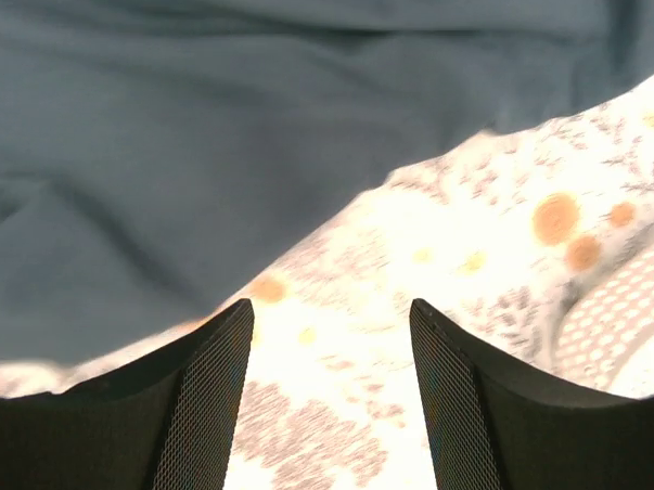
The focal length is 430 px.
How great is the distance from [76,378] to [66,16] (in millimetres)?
220

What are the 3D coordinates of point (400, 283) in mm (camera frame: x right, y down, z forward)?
(52, 27, 299)

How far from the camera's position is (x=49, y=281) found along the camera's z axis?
0.860 ft

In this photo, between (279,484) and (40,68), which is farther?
(279,484)

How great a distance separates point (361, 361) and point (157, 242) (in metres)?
0.17

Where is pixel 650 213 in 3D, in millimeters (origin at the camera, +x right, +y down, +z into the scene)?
(242, -24, 312)

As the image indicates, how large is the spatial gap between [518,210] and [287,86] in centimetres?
17.7

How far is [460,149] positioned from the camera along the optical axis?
0.899 ft

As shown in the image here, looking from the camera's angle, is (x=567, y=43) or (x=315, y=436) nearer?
(x=567, y=43)

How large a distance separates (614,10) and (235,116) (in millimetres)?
241

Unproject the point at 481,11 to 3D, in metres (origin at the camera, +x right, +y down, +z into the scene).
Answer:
(0.091, -0.137, 0.249)

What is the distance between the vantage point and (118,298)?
272mm

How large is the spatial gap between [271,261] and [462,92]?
161mm

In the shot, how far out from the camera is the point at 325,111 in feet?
0.83

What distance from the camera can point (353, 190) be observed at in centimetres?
27.2

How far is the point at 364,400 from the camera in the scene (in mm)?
328

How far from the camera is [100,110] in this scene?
23.6cm

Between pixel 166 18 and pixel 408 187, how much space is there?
0.552 ft

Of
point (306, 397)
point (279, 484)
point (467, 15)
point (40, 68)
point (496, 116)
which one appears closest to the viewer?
point (40, 68)

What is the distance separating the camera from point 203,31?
0.759 feet

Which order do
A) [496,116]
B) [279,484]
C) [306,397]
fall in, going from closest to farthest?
[496,116], [306,397], [279,484]

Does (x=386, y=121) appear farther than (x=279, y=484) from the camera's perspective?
No

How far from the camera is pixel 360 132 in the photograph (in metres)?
0.26
